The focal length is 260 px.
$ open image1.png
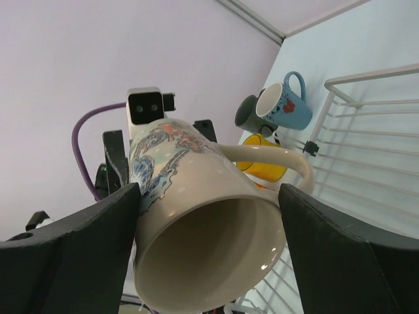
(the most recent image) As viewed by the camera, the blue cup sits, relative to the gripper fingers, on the right.
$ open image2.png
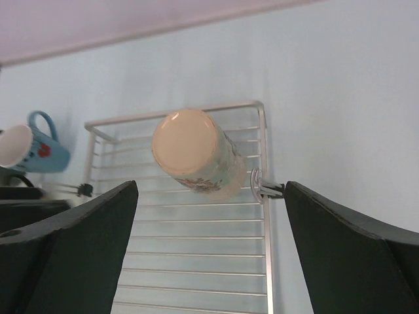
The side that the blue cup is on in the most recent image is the left.
